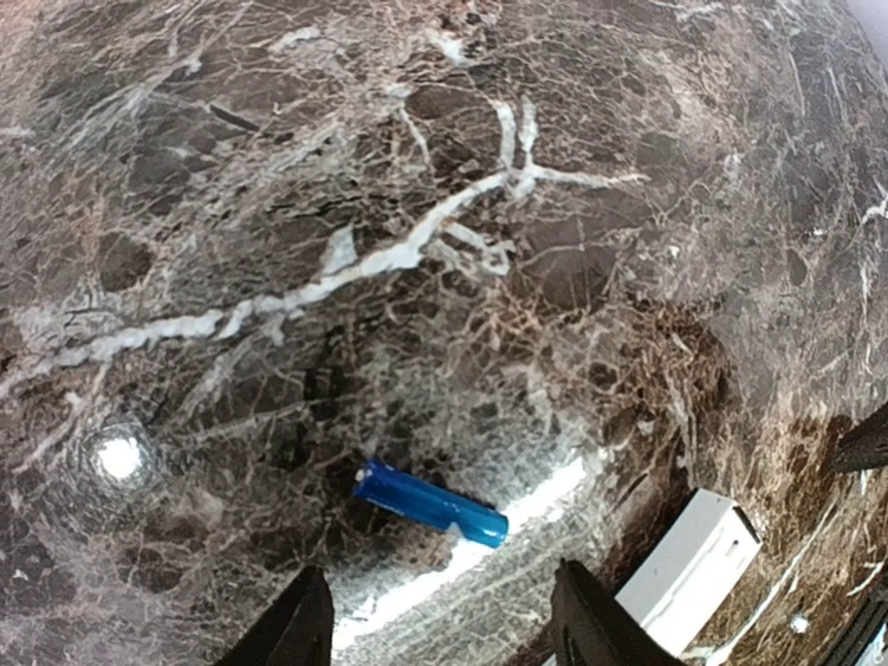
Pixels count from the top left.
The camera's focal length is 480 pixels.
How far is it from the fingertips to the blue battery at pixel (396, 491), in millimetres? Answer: Roughly 29 millimetres
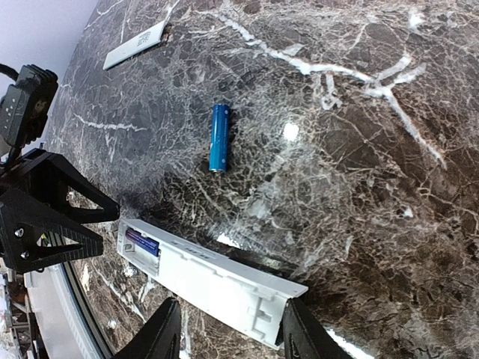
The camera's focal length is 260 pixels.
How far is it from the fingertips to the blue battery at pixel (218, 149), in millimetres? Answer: Roughly 91 millimetres
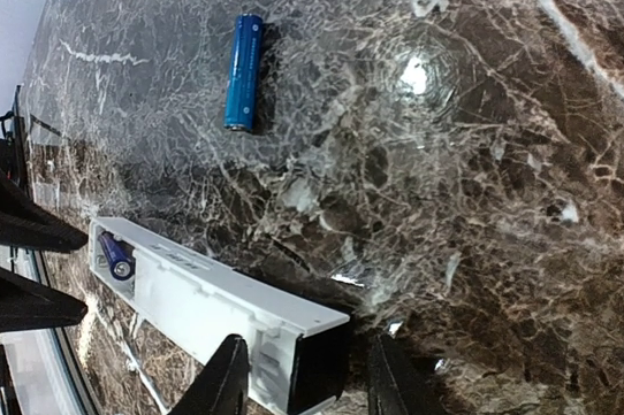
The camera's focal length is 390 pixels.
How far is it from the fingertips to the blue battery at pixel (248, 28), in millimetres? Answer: Roughly 108 millimetres
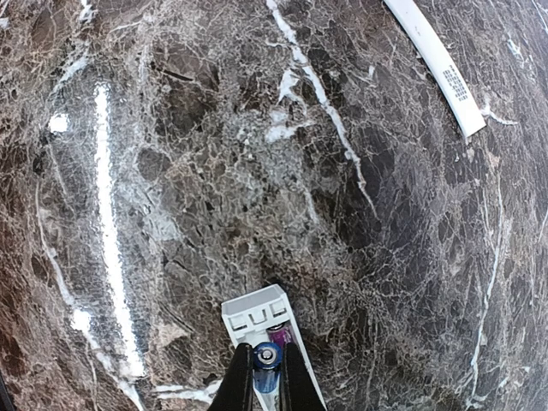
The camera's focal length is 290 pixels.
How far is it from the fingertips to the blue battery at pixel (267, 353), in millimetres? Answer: Roughly 7 millimetres
